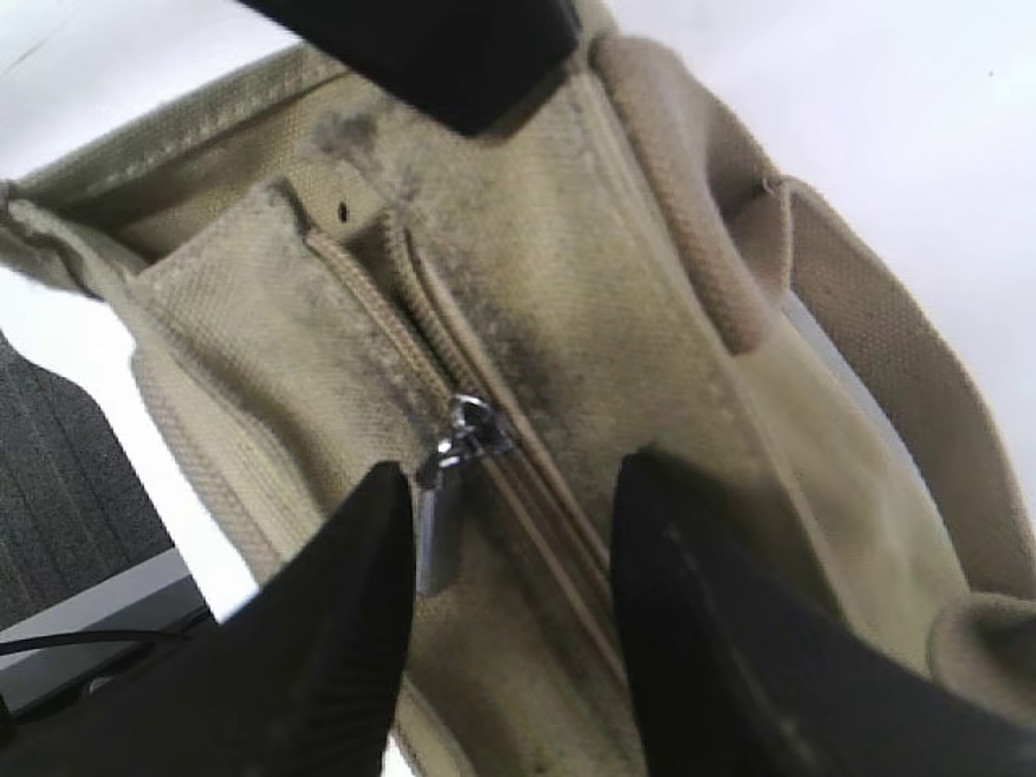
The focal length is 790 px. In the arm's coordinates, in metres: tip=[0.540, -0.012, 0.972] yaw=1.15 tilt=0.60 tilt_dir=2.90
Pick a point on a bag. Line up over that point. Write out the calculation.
Bag: at (350, 284)
Spot straight below the gripper: (520, 523)
Gap right in the image ≈ -0.025 m
Gap up in the image ≈ 0.038 m
Image right, in the arm's axes = (cos(yaw), sin(yaw)) = (cos(1.15), sin(1.15)) = (0.408, 0.913)
Image up, in the arm's axes = (-sin(yaw), cos(yaw)) = (-0.913, 0.408)
Move = gap right · image right + gap up · image up = -0.025 · (0.408, 0.913) + 0.038 · (-0.913, 0.408) = (-0.045, -0.007) m
New position = tip + move = (0.540, -0.012) + (-0.045, -0.007) = (0.495, -0.019) m
Length of the move = √((-0.045)² + (-0.007)²) = 0.046 m
Lined up already (within 0.02 m)? 0.046 ≥ 0.02, so no
